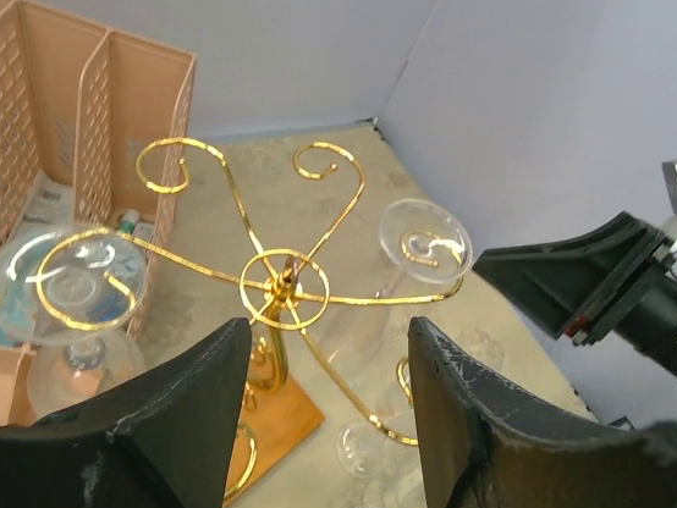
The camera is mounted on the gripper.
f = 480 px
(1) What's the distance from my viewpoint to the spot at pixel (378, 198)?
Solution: Approximately 86.4 cm.
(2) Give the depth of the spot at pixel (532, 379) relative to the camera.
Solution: Approximately 74.2 cm.
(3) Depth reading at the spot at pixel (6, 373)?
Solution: Approximately 46.9 cm.
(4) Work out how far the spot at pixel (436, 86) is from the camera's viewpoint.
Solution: Approximately 89.0 cm.
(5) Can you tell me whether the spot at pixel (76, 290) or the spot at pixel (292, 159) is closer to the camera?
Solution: The spot at pixel (76, 290).
